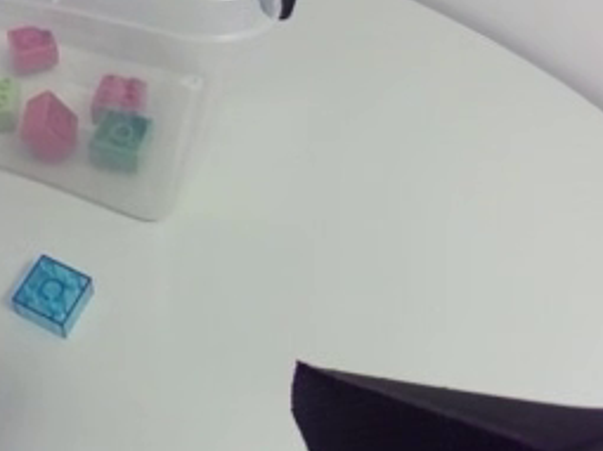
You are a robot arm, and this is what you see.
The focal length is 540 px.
### Where along the depth axis is the point at column 358, row 46, counting from the camera, in cm?
approximately 46.8 centimeters

### Is it the point at column 140, row 5 or the point at column 362, row 268 that's closer to the camera?
the point at column 140, row 5

### which of the point at column 422, row 305 and the point at column 225, row 357 does the camera see from farther away
the point at column 422, row 305

### Which object, the point at column 230, row 102 or the point at column 441, row 95, has more distance to the camera?
the point at column 441, row 95

### How distant is the point at column 362, row 268 from the point at column 358, row 46, in cm?
approximately 22.6 centimeters

### In the actual world, the point at column 441, row 95 is how far from the point at column 140, row 5, in cm?
approximately 35.4 centimeters

